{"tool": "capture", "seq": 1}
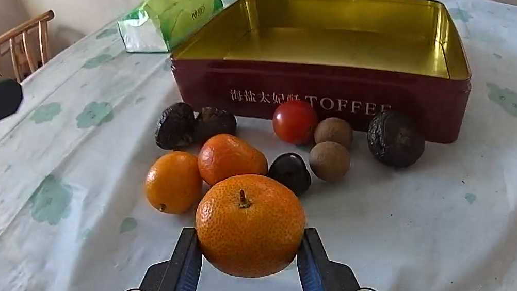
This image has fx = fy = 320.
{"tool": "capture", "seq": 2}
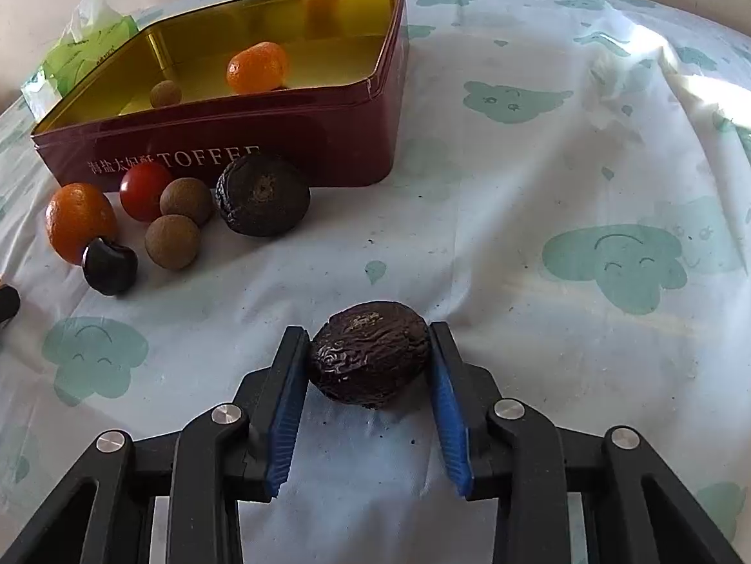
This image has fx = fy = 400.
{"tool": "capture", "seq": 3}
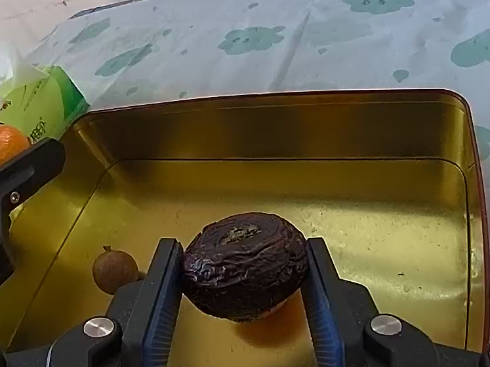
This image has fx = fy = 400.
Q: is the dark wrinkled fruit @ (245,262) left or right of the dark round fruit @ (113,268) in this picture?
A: Right
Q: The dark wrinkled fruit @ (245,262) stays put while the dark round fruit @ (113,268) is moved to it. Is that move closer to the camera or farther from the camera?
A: Closer
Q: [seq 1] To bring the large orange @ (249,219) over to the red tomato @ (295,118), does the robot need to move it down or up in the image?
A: Up
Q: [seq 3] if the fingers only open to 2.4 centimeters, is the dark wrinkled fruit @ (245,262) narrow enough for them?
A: No
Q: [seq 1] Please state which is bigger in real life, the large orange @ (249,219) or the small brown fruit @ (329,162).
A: The large orange
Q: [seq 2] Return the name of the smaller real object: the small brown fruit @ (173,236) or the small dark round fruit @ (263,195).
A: The small brown fruit
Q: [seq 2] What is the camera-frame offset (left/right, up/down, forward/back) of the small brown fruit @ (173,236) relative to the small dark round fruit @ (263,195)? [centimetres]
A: 3.9 centimeters to the left, then 1.6 centimeters down, then 0.2 centimeters back
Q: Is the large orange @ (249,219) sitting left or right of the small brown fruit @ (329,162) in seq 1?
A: Left
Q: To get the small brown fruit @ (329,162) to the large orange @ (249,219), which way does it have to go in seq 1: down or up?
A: Down
